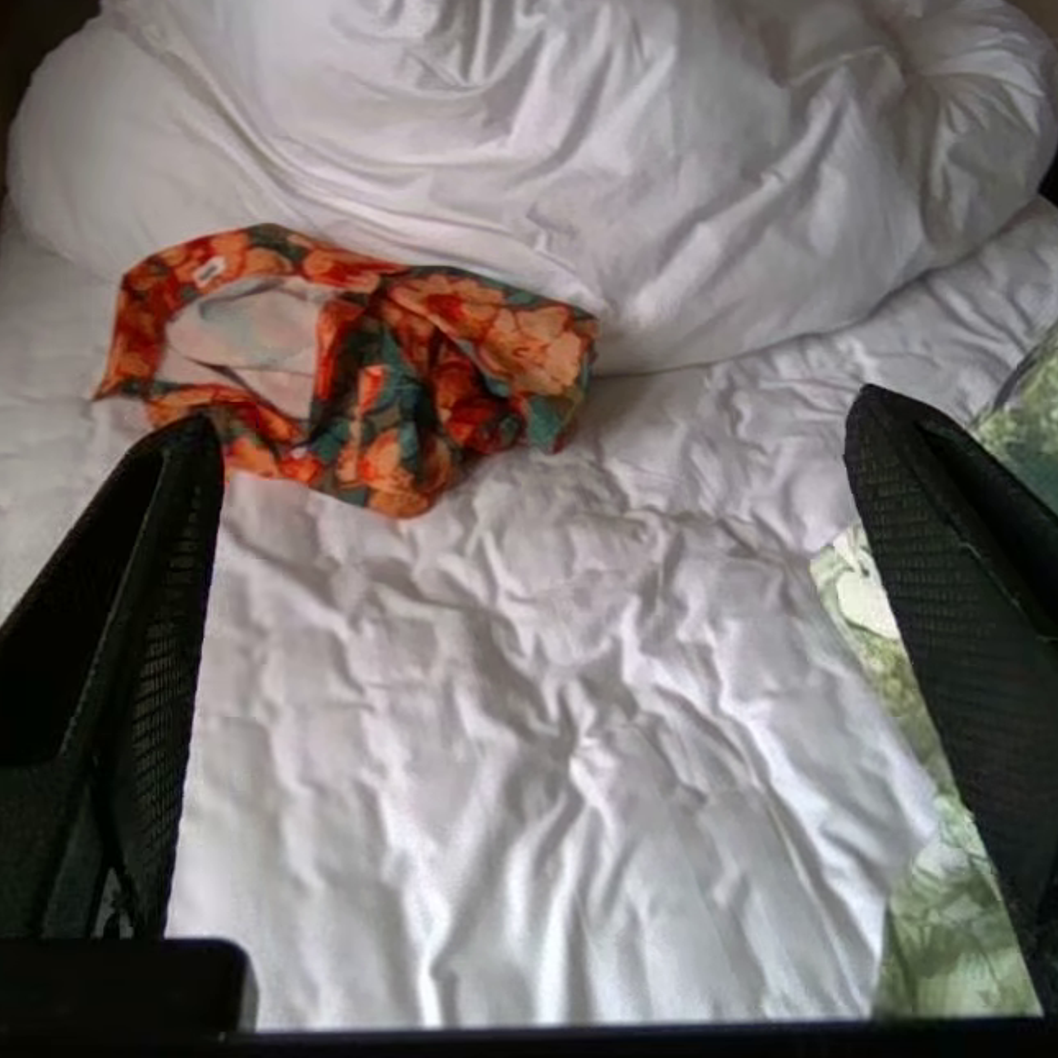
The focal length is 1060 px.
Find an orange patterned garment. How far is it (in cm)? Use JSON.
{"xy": [450, 355], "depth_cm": 85.9}
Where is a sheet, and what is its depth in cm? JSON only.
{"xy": [560, 784], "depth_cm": 66.9}
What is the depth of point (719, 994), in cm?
56.6
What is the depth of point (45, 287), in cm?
112.5
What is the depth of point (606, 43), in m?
0.876
